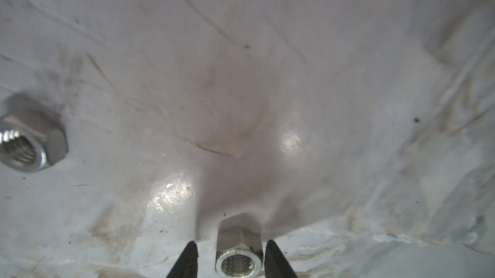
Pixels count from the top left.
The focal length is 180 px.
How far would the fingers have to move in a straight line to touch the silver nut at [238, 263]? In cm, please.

~0.7 cm

